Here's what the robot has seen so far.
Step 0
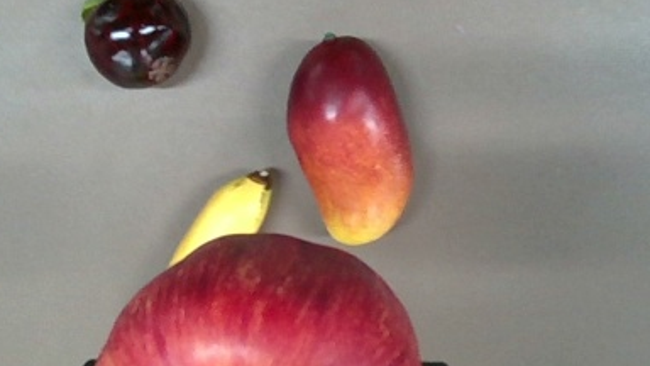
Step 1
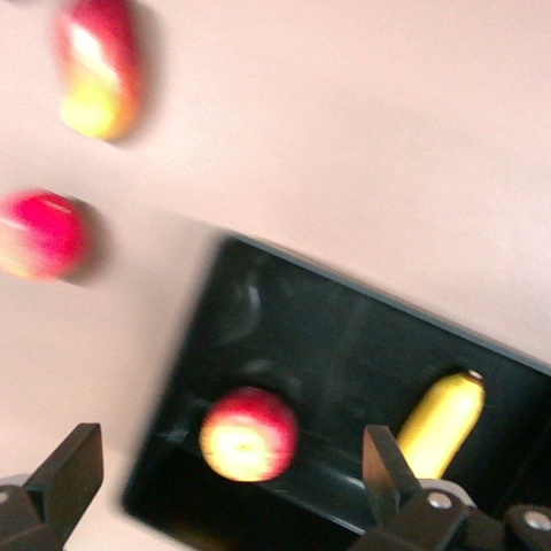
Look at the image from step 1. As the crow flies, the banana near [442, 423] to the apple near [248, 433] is 15.5 cm.
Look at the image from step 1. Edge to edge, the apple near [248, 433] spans 8.0 cm.
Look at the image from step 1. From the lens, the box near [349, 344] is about 39.3 cm away.
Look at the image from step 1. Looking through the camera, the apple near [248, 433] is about 35.5 cm away.
